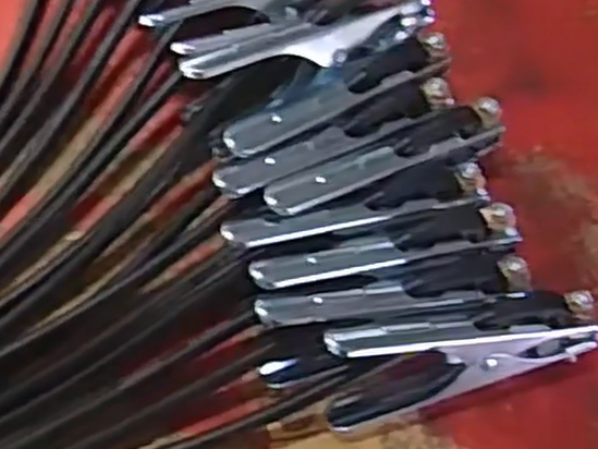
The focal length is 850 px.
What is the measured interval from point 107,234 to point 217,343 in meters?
0.086

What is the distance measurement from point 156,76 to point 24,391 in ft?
0.580

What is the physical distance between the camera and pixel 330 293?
399 millimetres

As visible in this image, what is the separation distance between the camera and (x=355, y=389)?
42.9 cm

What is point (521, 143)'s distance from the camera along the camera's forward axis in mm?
474

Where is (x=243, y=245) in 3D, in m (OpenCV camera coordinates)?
(-0.026, 0.009, 0.398)

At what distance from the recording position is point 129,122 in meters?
0.458

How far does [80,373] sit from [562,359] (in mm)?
237

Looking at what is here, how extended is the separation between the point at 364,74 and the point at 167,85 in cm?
10.9

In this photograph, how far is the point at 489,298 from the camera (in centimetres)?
41.5

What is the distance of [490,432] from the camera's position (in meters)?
0.434

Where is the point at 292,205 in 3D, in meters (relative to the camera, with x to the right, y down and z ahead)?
(-0.003, -0.009, 0.400)

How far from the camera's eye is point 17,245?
1.458 ft

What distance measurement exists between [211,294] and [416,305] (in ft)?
0.332

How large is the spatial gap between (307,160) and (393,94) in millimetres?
62

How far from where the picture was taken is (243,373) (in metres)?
0.424

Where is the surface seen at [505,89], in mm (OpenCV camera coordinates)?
(117, -77, 482)

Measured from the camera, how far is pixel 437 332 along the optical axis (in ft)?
1.317
